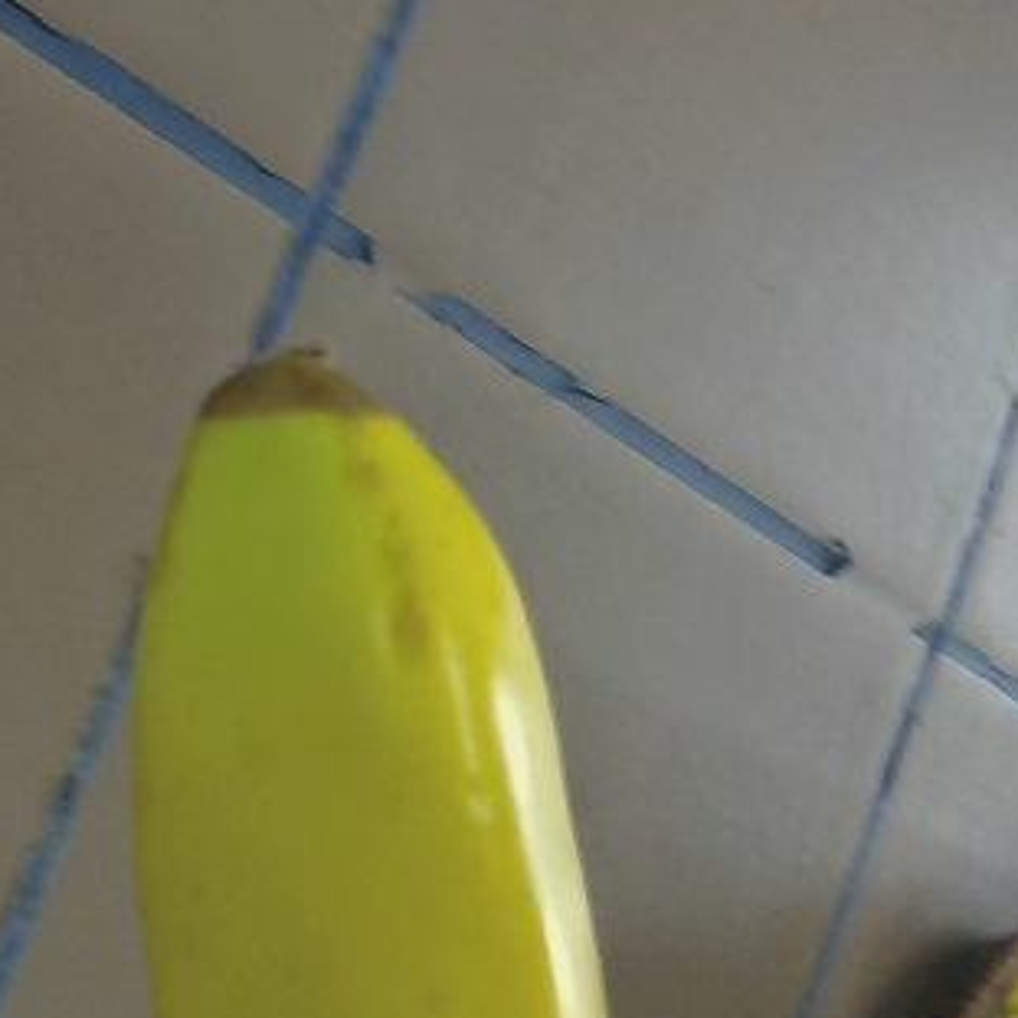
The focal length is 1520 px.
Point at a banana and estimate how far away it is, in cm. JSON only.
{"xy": [358, 862], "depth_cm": 13.8}
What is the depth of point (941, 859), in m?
0.705
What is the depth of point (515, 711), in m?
0.150
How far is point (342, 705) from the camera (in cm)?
14.1
